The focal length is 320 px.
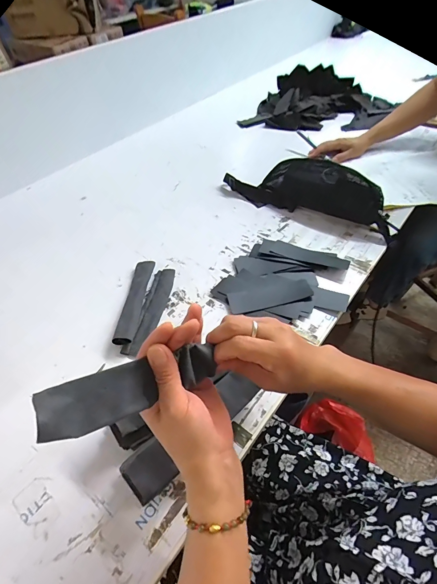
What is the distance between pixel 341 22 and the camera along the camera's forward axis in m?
1.554

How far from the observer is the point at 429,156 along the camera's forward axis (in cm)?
86.0

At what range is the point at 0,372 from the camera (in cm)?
50.1

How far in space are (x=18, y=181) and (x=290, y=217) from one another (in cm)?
72.7

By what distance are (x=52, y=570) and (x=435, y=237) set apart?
1.040 meters

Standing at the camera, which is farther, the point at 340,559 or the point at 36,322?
the point at 36,322

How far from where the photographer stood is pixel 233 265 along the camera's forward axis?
0.633 meters

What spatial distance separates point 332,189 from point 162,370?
0.619 metres

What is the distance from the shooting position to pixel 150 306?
56.1 cm

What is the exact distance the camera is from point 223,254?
26.17 inches

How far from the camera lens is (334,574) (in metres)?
0.265

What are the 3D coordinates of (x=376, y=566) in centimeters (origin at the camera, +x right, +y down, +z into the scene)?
(12.1, 21.0, 24.5)

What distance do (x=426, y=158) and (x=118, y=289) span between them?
0.857 metres

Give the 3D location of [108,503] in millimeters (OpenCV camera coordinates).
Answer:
(-130, 250, 379)

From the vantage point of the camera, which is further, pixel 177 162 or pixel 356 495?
pixel 177 162

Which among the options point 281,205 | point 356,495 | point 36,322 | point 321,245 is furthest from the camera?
point 281,205

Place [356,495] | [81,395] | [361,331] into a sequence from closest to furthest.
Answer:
[81,395] → [356,495] → [361,331]

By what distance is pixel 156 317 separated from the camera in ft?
1.820

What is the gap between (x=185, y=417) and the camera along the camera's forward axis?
268mm

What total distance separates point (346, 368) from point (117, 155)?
89.5 cm

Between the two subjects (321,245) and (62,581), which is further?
(321,245)

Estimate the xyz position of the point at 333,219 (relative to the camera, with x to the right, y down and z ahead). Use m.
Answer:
(0.258, -0.162, 0.715)

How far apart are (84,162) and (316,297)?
788 millimetres
